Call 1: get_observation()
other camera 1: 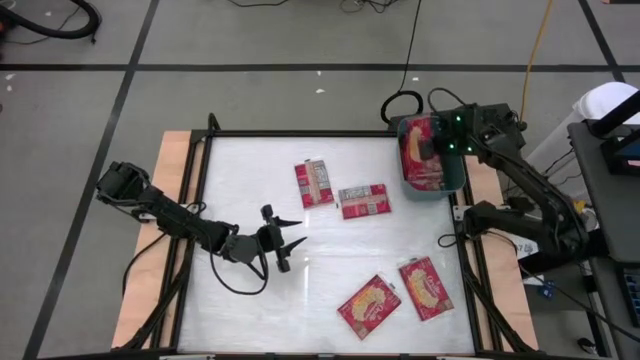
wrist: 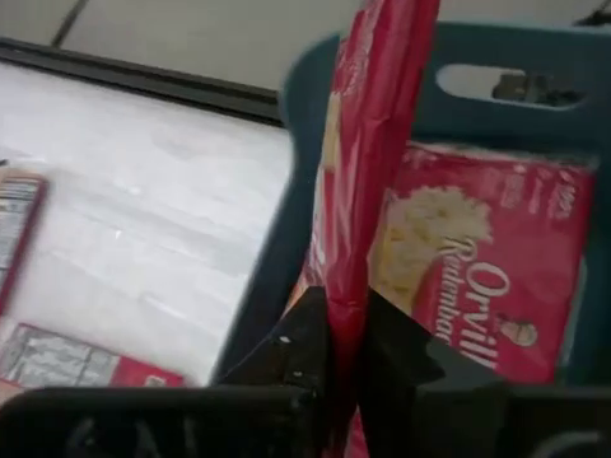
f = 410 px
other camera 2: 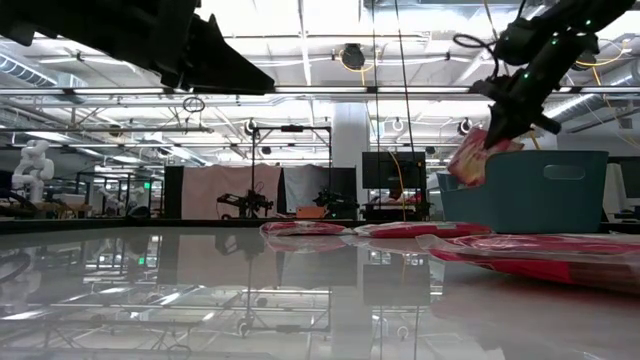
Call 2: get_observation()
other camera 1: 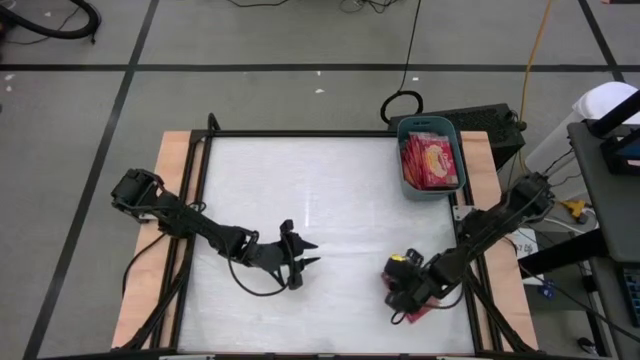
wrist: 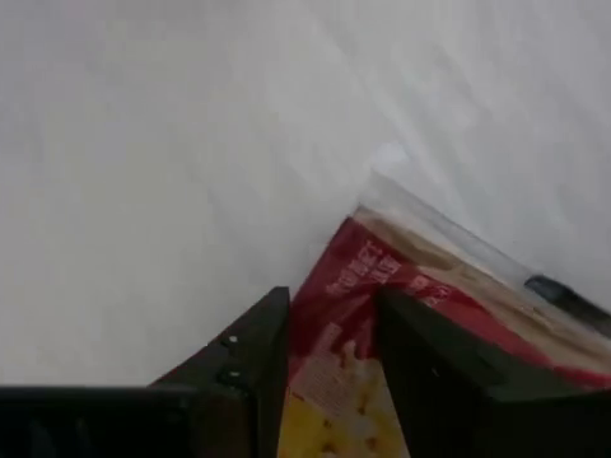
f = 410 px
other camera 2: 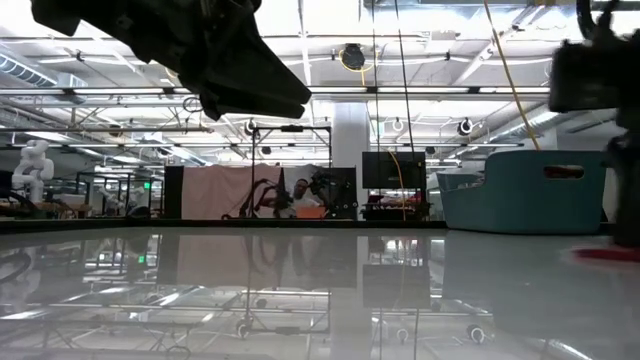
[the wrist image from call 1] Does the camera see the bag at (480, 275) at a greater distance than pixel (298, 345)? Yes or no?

yes

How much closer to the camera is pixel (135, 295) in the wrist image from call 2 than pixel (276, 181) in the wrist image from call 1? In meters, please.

0.172 m

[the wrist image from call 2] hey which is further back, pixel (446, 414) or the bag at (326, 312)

the bag at (326, 312)

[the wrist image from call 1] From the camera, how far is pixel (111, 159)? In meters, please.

approx. 0.341 m

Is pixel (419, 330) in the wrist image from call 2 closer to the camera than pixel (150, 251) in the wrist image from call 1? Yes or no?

yes

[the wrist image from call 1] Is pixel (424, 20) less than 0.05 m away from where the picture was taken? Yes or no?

no

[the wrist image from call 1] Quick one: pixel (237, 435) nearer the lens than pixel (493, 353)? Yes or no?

yes

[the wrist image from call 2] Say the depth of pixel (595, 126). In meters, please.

approx. 0.107 m

